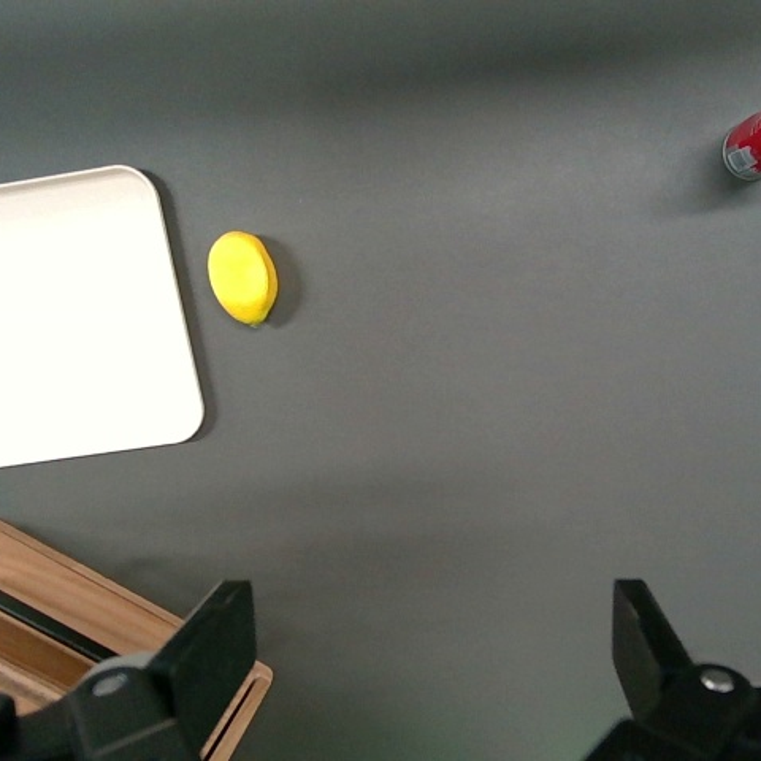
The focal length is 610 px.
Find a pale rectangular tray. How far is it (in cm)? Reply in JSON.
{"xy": [72, 357], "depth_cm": 60.6}
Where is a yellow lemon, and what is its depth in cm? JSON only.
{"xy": [241, 270], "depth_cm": 55.5}
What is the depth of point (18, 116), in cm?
57.3
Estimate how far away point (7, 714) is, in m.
0.094
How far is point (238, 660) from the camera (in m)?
0.133
